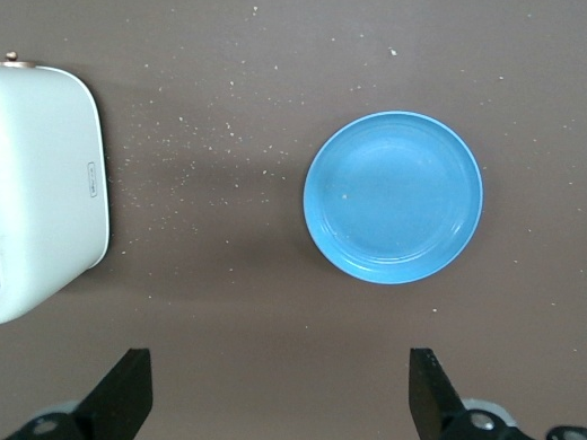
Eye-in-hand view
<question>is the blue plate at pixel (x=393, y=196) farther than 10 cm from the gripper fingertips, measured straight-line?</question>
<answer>yes</answer>
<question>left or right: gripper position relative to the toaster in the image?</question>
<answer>right</answer>
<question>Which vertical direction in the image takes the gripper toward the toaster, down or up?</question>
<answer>up</answer>
